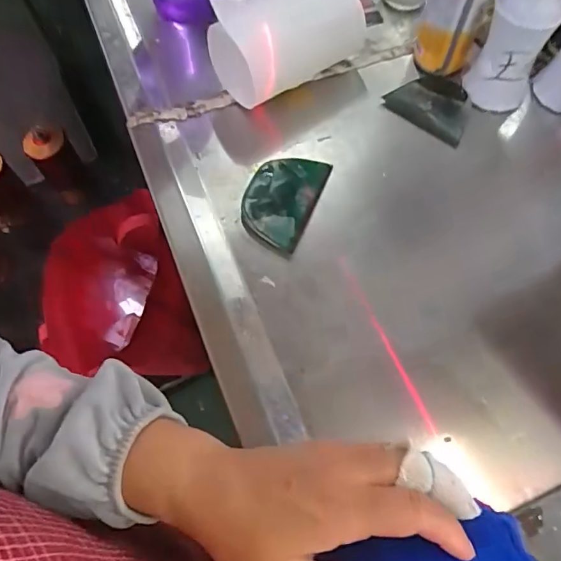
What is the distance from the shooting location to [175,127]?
458mm

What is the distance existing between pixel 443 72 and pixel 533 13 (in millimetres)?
101

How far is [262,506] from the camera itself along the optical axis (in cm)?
22.8

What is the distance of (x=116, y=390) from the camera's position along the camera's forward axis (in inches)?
11.43

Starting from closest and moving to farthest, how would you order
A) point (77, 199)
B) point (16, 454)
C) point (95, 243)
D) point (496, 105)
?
point (16, 454), point (496, 105), point (95, 243), point (77, 199)

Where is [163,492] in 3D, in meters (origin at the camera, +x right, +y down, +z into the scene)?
(-0.063, 0.114, 0.247)

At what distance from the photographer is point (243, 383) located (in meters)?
0.32

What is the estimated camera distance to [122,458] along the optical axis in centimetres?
25.9

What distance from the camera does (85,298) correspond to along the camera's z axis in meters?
0.84

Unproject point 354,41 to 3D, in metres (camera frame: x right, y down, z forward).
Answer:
(0.070, -0.220, 0.446)

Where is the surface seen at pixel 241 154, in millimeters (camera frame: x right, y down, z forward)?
(-37, -121, 465)

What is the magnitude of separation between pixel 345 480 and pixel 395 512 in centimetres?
2.9

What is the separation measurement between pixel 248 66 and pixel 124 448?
0.35 meters

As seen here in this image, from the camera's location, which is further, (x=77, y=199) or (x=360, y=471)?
(x=77, y=199)

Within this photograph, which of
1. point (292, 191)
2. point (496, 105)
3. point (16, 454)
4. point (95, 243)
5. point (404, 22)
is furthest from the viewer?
point (95, 243)

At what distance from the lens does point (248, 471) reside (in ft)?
0.80

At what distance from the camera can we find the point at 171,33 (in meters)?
0.53

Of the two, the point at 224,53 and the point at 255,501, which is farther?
the point at 224,53

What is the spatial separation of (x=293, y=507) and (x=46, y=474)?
136mm

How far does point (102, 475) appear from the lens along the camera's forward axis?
0.26m

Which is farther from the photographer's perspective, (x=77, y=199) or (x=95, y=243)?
(x=77, y=199)

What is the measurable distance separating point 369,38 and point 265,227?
26.0 centimetres

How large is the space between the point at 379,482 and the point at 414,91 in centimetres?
36.5
